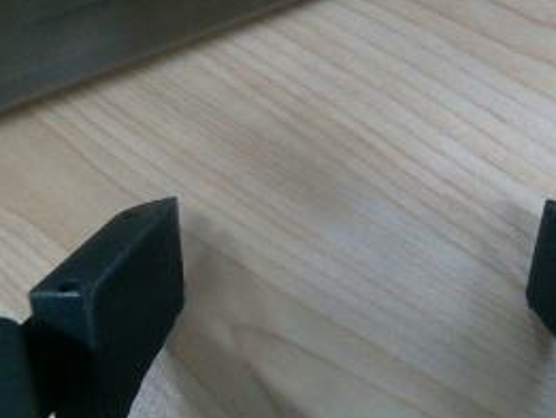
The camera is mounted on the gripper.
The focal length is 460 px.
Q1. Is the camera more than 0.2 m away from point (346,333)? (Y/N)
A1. N

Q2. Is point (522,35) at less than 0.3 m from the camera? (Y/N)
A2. Y

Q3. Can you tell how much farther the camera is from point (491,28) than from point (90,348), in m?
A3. 0.072 m

